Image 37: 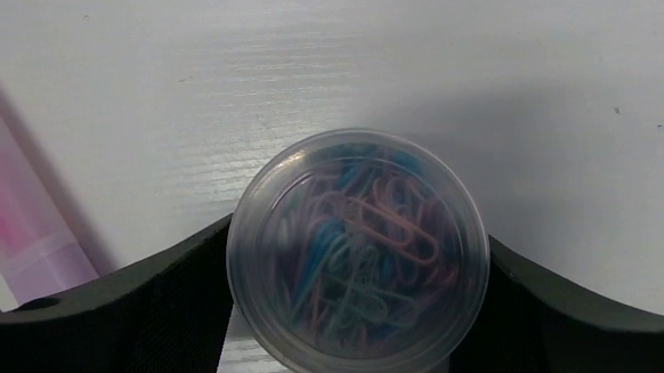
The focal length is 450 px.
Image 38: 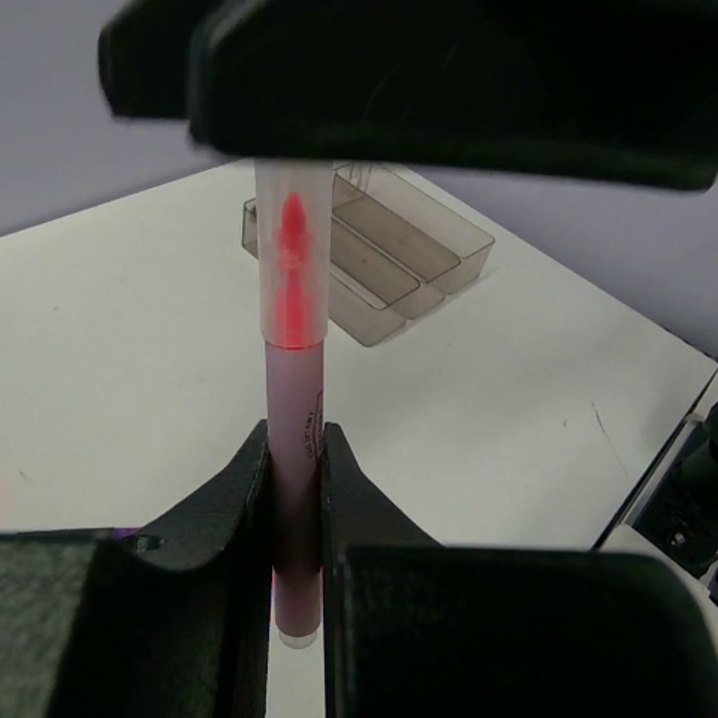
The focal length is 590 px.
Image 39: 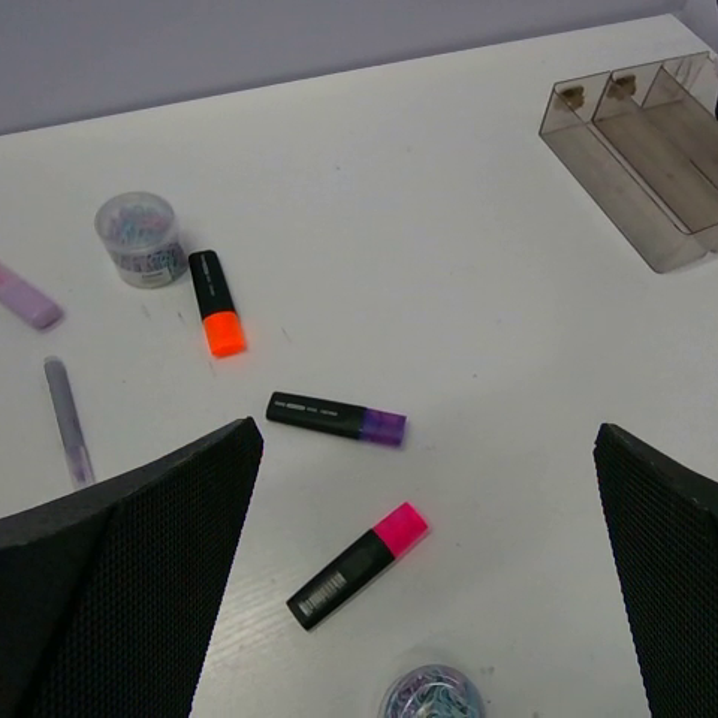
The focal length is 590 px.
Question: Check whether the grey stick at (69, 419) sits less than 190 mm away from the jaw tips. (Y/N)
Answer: N

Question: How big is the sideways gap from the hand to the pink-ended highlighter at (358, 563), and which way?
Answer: Best guess: 56 mm left.

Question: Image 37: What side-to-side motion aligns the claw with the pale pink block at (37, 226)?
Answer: It comes to 98 mm left.

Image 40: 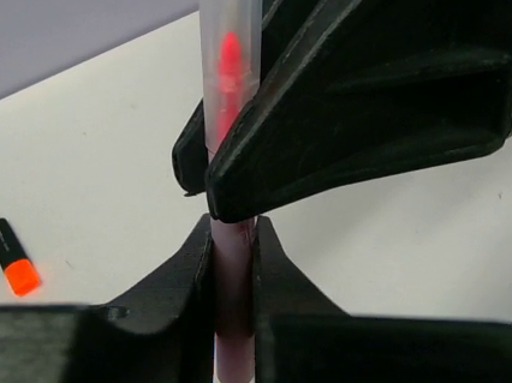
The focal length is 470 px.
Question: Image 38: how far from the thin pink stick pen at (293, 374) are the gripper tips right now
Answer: The fingertips are 48 mm from the thin pink stick pen at (293, 374).

